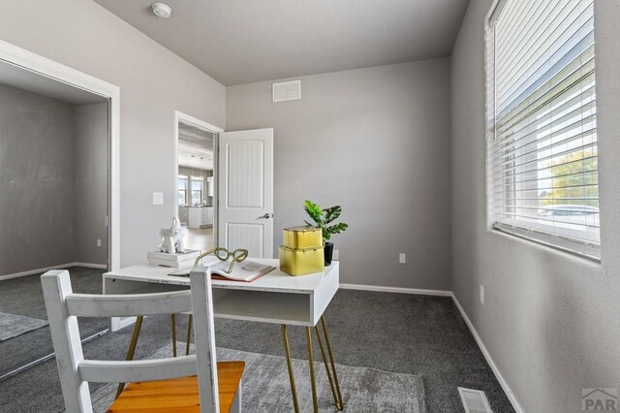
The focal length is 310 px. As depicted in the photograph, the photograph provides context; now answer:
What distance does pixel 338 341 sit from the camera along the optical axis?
236 cm

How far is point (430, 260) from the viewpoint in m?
3.55

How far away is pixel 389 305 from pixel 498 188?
1678mm

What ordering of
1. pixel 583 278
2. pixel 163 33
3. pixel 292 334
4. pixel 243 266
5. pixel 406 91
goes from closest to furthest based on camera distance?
pixel 583 278, pixel 243 266, pixel 292 334, pixel 163 33, pixel 406 91

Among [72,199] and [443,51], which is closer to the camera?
[72,199]

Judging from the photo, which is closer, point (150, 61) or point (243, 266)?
point (243, 266)

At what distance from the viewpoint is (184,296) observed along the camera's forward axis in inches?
25.5

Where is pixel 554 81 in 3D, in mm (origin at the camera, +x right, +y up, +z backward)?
(1024, 521, -1287)

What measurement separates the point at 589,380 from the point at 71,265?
121 inches

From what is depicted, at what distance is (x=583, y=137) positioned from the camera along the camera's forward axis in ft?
3.52

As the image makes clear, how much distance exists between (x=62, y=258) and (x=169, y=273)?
163 cm

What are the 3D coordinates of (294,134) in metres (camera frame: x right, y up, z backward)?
(-0.21, 0.95, -4.03)

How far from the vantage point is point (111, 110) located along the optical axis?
262 cm

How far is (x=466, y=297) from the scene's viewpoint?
2.72 metres

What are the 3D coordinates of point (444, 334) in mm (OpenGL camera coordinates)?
(1068, -1022, -2447)

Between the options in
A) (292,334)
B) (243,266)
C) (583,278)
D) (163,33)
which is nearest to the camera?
(583,278)

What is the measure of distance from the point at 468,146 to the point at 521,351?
169 centimetres

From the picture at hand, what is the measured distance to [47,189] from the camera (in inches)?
87.9

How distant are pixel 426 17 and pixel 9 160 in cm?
338

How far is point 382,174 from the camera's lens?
146 inches

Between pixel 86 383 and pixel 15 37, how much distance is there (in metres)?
2.39

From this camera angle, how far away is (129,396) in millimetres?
906

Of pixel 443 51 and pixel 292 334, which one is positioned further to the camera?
pixel 443 51
